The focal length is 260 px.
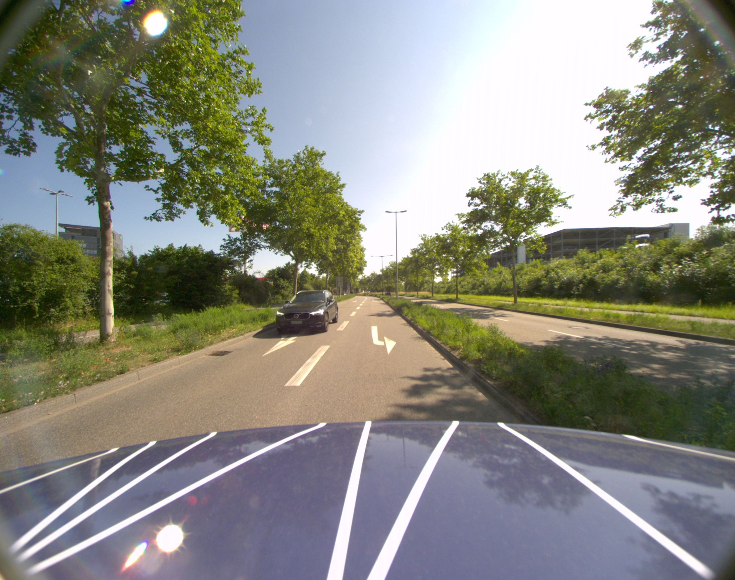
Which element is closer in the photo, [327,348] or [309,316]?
[327,348]

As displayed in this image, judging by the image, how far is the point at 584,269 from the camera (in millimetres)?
33222

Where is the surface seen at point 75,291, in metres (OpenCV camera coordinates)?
(-12.07, -0.06, 10.61)

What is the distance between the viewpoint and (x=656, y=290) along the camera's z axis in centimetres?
2006

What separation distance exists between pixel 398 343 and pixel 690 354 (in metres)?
7.55

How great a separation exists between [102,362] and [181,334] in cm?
294

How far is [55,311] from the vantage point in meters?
10.8

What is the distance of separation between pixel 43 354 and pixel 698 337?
17.6 metres

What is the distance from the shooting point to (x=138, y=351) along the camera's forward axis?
646cm

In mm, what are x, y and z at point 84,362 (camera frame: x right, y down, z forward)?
(-5564, 1366, 5045)

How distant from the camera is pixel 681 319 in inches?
524

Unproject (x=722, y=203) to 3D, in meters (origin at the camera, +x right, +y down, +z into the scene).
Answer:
(11.77, -2.98, 8.61)

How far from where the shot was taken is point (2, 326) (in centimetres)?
974

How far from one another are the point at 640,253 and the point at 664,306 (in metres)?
10.2

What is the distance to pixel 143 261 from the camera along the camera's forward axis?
48.1 feet

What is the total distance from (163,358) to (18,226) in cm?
920

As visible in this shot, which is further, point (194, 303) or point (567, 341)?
point (194, 303)

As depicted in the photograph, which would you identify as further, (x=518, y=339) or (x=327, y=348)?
(x=518, y=339)

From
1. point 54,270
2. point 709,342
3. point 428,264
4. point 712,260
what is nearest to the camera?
point 709,342

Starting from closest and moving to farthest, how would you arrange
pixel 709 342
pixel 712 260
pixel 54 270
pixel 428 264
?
pixel 709 342, pixel 54 270, pixel 712 260, pixel 428 264

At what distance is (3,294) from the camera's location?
9.19 m

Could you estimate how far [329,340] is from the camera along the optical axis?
8829mm

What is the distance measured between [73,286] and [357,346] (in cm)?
1173
